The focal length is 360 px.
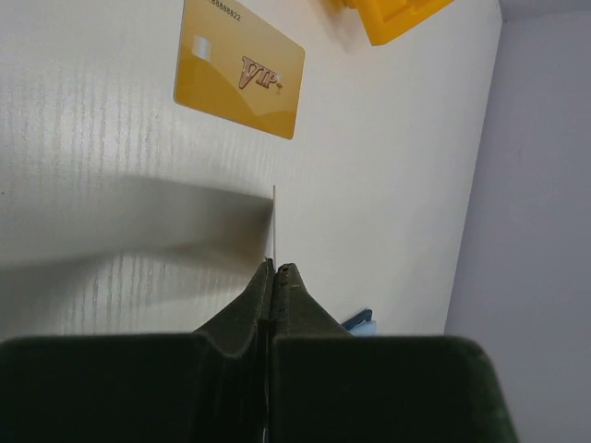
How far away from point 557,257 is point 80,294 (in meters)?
0.784

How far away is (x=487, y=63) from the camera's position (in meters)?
0.644

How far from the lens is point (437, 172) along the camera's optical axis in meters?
0.502

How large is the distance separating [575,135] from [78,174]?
802 mm

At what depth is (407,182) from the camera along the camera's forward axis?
0.407m

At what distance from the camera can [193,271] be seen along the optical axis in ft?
0.570

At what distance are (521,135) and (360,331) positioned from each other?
59.5cm

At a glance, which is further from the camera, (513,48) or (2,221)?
(513,48)

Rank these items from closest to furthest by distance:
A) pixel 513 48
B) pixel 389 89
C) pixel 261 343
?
pixel 261 343 → pixel 389 89 → pixel 513 48

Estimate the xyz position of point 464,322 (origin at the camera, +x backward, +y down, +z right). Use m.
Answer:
(-0.765, 0.206, 0.356)

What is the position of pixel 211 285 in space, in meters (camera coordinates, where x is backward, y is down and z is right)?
(-0.185, 0.031, -0.045)

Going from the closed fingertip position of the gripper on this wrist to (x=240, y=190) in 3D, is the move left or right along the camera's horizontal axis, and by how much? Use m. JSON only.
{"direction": "left", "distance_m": 0.024}

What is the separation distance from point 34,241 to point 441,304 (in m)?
0.698

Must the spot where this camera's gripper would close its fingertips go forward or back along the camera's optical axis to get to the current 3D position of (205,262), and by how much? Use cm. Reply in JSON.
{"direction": "forward", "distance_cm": 3.0}

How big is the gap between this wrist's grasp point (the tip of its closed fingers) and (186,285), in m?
0.053

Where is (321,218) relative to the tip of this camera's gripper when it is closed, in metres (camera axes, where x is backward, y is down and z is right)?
(-0.116, -0.024, 0.024)

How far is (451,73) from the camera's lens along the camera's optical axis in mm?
472

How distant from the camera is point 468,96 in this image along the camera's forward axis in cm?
57.9

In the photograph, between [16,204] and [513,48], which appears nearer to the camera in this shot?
[16,204]

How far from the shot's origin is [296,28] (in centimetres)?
20.5

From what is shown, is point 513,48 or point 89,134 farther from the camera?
point 513,48

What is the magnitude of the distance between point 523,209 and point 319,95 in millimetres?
636

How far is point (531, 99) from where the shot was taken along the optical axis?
691 mm

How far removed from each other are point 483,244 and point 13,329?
788 mm

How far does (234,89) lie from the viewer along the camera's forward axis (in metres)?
0.174

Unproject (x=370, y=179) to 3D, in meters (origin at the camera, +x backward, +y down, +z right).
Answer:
(-0.323, -0.041, 0.065)

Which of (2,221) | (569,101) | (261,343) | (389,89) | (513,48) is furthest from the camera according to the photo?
(513,48)
